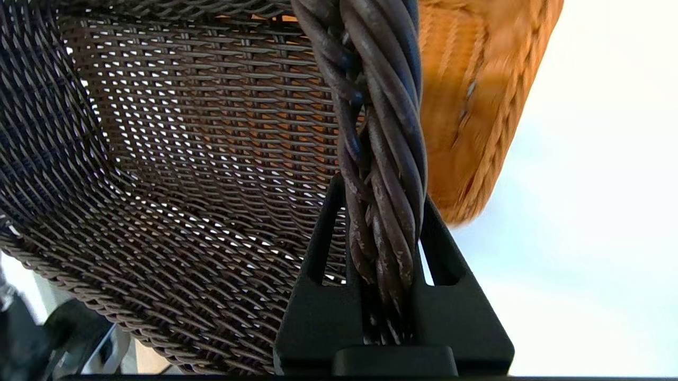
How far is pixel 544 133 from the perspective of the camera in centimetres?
32.1

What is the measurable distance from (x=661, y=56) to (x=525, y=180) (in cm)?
13.8

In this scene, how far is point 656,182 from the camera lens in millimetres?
293

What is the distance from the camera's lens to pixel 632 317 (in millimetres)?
325

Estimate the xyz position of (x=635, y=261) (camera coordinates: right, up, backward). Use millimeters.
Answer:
(273, -64, -314)

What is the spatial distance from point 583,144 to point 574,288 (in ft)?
0.473

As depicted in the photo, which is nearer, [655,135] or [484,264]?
[655,135]

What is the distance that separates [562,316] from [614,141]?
0.181 meters

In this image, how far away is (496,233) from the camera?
1.183 ft

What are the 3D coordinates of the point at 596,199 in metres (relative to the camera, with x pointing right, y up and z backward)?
(0.239, -0.007, -0.315)

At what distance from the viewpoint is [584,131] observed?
307 millimetres

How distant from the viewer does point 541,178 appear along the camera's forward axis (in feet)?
1.085

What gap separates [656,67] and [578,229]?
149 millimetres

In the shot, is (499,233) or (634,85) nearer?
(634,85)

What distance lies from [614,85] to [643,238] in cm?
14.0

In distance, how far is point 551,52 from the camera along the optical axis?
304mm

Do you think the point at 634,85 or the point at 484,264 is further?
the point at 484,264

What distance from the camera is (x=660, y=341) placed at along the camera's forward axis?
0.320 metres

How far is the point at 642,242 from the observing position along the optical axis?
0.308 meters

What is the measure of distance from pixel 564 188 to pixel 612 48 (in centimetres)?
12.4

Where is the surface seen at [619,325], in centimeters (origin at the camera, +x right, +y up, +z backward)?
(27.3, -12.9, -33.1)
